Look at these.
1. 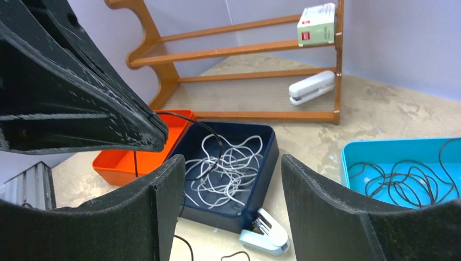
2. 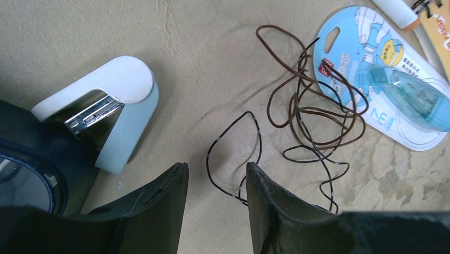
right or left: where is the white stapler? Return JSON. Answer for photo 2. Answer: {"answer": "left"}
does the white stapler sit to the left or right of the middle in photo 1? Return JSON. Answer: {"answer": "right"}
